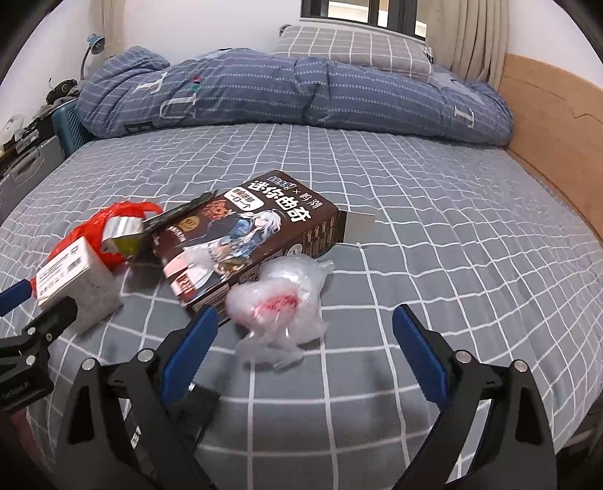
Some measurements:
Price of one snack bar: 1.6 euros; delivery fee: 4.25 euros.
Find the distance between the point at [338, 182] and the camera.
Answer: 355 mm.
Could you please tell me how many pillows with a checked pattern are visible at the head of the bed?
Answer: There is one checked pillow at the head of the bed.
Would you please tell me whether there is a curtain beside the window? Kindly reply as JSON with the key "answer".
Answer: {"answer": "yes"}
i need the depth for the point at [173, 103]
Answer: Roughly 545 mm from the viewpoint.
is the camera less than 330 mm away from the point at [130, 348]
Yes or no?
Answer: yes
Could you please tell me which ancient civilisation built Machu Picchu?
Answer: The Inca civilisation
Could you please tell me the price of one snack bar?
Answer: 1.6 euros
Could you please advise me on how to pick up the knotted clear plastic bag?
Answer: Please grip it gently by the gathered plastic, so that the bag doesn't tear and its contents aren't squeezed.
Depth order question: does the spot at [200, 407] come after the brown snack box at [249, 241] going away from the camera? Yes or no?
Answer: no
